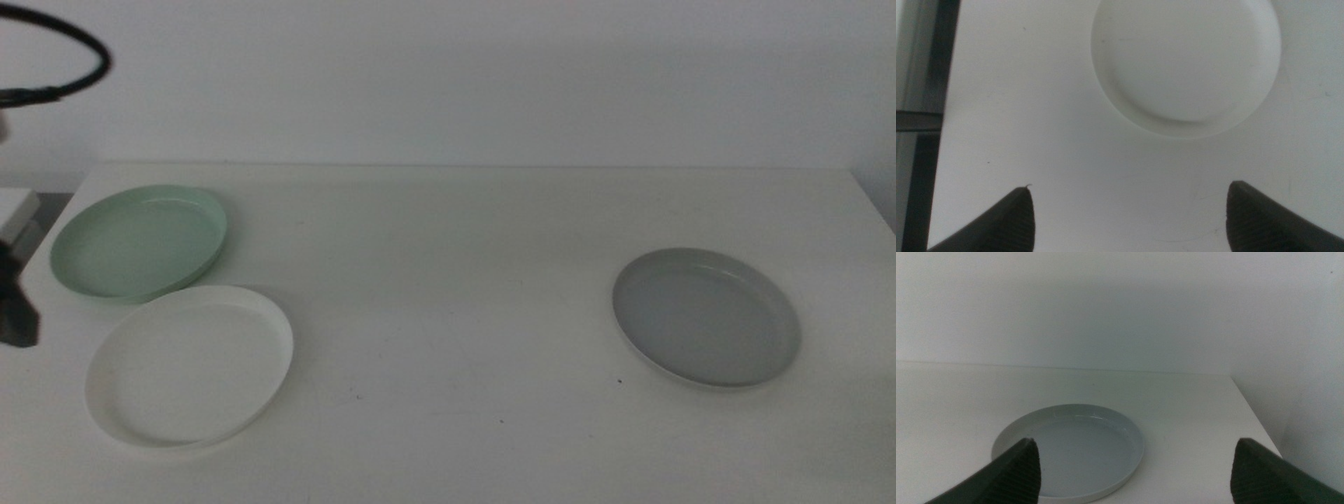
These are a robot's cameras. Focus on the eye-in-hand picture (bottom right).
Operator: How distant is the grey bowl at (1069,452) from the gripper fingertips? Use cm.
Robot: 30 cm
